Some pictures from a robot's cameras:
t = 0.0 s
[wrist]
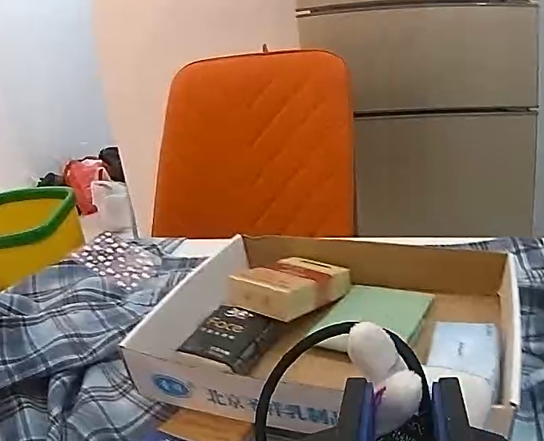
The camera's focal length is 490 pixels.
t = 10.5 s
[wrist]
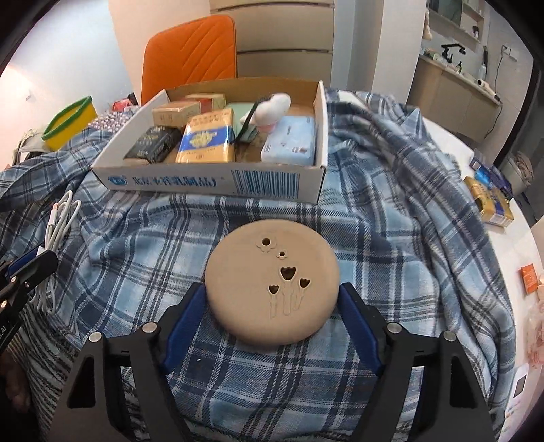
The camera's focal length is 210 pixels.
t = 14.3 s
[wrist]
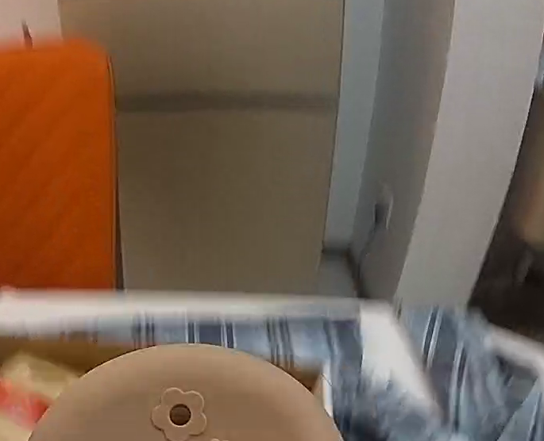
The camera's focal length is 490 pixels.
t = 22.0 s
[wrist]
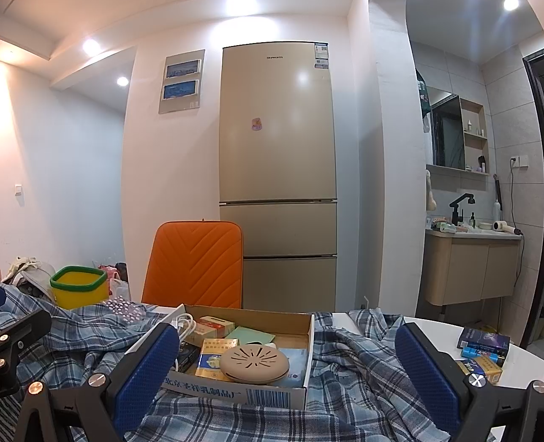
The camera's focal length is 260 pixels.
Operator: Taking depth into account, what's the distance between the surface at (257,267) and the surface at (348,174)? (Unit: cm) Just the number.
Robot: 88.8
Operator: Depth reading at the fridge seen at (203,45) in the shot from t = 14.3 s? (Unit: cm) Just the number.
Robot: 86.3
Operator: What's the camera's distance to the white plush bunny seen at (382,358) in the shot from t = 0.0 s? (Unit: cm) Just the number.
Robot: 11.8
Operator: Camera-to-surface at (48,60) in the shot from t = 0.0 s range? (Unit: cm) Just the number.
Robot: 300.7
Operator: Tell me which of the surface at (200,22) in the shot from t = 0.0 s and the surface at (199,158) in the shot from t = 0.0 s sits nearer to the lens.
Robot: surface at (199,158) in the shot from t = 0.0 s
